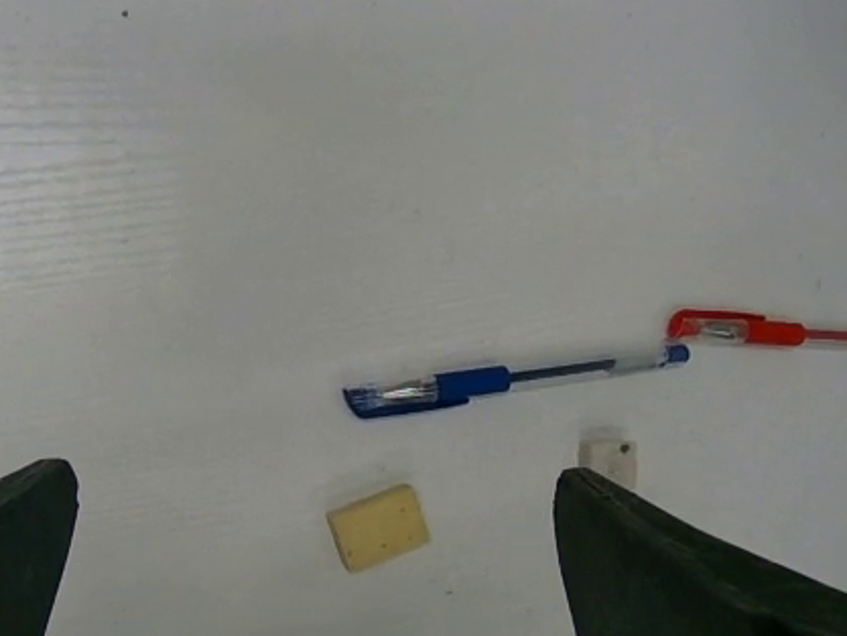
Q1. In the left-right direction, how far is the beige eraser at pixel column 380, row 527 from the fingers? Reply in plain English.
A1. Just about 0.020 meters to the right.

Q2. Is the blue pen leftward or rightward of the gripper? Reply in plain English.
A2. Confirmed: right.

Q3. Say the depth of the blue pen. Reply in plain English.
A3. Estimated at 0.296 meters.

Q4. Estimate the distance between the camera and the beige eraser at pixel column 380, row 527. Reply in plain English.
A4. The camera is 0.284 meters from the beige eraser at pixel column 380, row 527.

